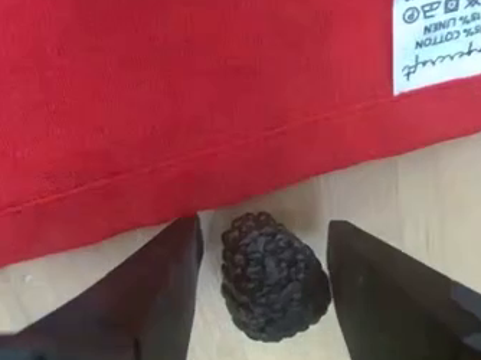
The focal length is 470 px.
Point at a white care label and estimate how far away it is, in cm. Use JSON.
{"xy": [454, 5], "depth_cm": 9.3}
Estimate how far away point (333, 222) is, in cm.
10.9
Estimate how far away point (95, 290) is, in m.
0.073
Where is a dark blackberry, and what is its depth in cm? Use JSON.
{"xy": [270, 275], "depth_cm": 9.6}
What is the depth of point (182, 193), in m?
0.100
